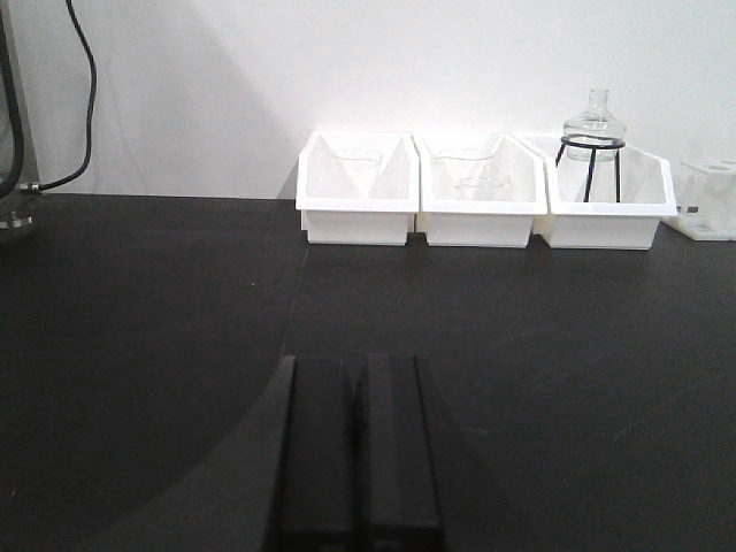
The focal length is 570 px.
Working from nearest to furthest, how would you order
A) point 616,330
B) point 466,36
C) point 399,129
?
point 616,330 → point 466,36 → point 399,129

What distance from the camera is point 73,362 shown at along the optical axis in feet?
1.56

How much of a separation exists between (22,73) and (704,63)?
102.0 cm

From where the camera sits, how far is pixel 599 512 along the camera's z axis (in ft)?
1.11

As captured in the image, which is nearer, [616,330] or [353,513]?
[353,513]

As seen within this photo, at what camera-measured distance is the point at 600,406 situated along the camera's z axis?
0.43 metres

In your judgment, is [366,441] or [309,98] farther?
[309,98]

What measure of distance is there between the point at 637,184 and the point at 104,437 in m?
0.71

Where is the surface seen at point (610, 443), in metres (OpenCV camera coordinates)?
(0.176, 0.133, 0.396)

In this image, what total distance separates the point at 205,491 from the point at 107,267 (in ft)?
2.12

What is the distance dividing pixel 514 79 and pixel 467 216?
281 mm

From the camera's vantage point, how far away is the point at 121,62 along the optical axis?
33.98 inches

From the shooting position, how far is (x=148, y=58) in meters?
0.86

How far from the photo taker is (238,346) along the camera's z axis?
50.4cm

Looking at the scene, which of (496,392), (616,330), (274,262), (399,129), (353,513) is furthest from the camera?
(399,129)

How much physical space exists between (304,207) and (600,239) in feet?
1.25

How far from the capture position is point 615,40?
84.6 cm

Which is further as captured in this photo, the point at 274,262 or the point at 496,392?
the point at 274,262

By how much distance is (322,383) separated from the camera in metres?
0.11

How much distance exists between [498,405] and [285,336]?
0.20 metres

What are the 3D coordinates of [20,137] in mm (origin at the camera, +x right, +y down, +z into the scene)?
(-442, -149, 759)

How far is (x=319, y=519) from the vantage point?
75 mm

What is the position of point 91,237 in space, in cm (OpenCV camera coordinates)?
(-34.5, -1.7, 75.1)
